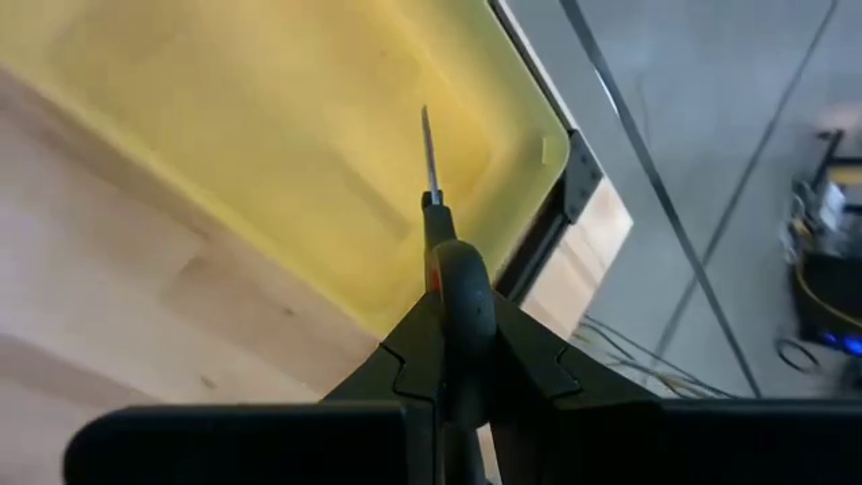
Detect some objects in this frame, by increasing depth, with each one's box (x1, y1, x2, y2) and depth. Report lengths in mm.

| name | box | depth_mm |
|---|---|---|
| yellow plastic tray | [0, 0, 568, 335] | 262 |
| black metal bracket | [489, 0, 603, 304] | 380 |
| black electronic device | [784, 129, 862, 357] | 3421 |

